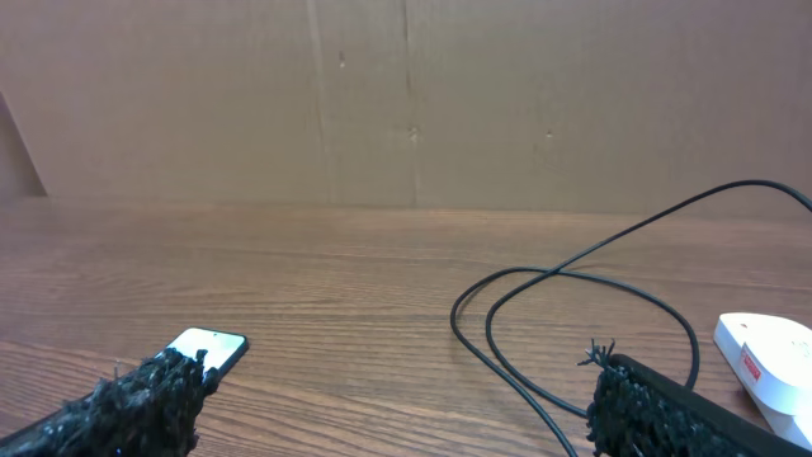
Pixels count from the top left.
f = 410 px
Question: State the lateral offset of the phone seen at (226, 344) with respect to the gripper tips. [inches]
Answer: left 6.4

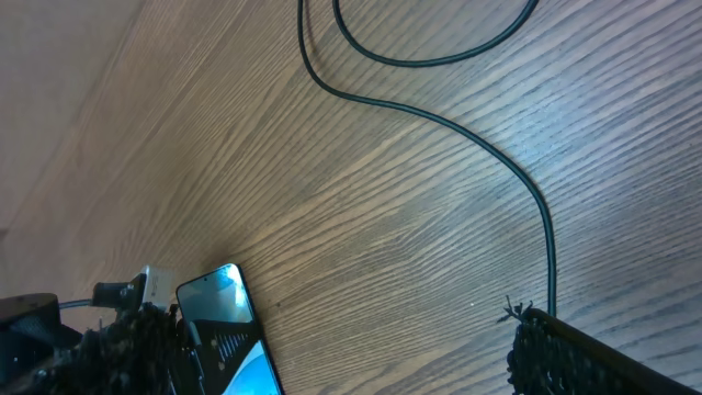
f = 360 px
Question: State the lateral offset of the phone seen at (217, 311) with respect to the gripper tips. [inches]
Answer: left 5.5

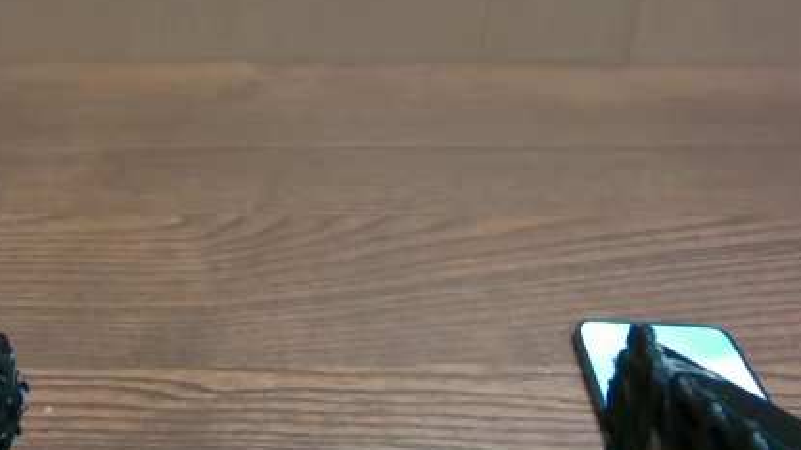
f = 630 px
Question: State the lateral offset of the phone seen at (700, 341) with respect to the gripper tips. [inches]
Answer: right 7.2

